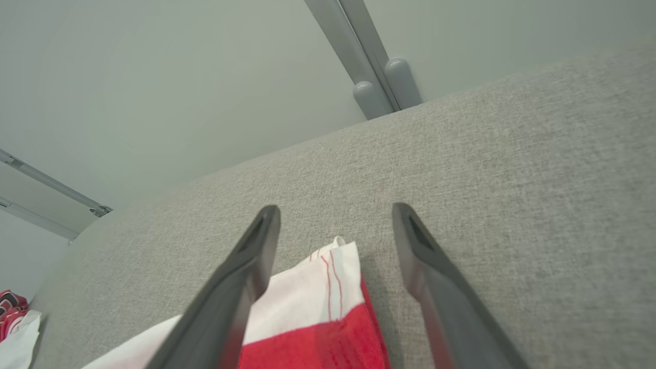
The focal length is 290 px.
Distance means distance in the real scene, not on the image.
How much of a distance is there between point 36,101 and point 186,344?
2.657ft

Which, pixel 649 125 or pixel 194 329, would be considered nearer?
pixel 194 329

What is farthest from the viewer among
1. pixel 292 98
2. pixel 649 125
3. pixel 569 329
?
pixel 292 98

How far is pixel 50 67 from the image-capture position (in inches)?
20.21

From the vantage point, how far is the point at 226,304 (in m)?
0.069

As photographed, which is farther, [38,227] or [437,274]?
[38,227]

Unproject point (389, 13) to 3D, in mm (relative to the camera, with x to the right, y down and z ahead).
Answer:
(84, -235, 400)

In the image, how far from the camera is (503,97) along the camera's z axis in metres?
0.164

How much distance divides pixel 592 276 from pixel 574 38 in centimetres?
45.2

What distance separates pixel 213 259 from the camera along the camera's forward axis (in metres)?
0.192

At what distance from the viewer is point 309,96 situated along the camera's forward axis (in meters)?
0.512

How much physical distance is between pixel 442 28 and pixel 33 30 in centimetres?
64.8

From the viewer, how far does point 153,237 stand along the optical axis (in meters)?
0.259

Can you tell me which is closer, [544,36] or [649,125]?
[649,125]

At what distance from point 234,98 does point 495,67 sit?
434mm

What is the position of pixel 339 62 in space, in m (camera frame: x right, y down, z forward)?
(0.019, -0.190, 0.456)

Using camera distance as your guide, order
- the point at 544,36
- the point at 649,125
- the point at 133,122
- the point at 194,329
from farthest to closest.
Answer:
the point at 133,122 → the point at 544,36 → the point at 649,125 → the point at 194,329

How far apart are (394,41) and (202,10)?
27.9 cm

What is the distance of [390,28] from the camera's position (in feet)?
1.367

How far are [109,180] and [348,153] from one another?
0.869 meters

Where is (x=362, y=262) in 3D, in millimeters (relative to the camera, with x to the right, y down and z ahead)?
(16, 37, 137)

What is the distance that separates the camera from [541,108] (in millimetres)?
145

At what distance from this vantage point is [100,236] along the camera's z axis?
0.336 m
